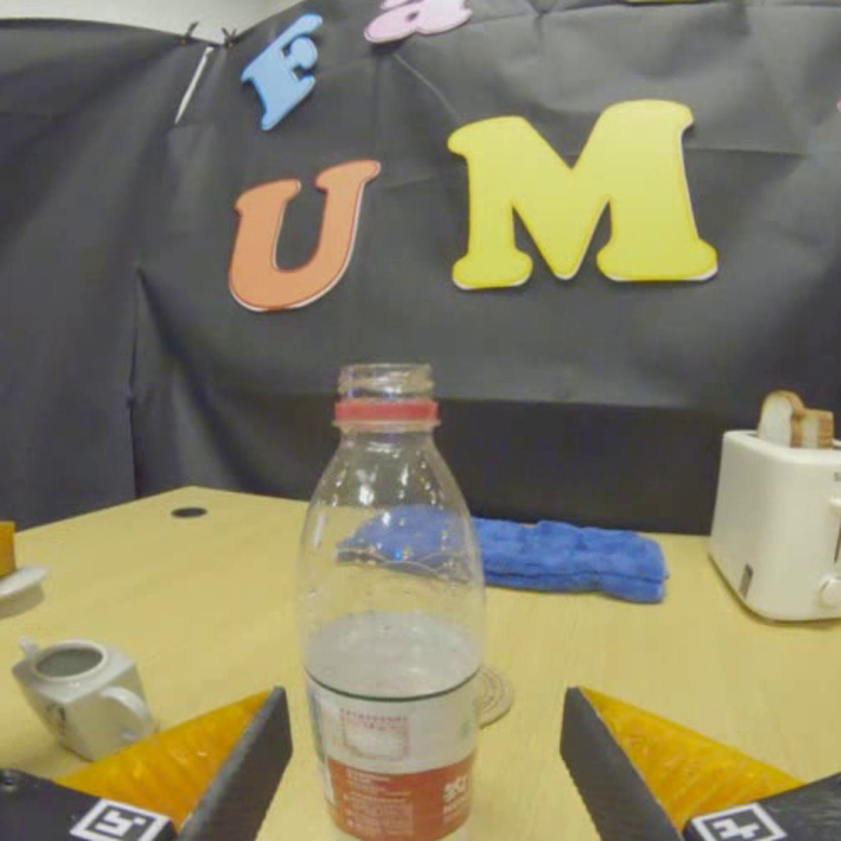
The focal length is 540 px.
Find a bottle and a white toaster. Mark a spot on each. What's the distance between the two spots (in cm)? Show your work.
Bottle: at (388, 578), depth ≈ 13.7 cm
White toaster: at (801, 494), depth ≈ 33.5 cm
Offset across the image ≈ 28.5 cm
Depth offset = 33.5 − 13.7 = 19.8 cm
Distance = √(offset across the image² + depth offset²) = √(28.5² + 19.8²) = 34.7 cm
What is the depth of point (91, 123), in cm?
97.2
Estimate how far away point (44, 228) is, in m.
0.95
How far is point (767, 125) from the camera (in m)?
0.45
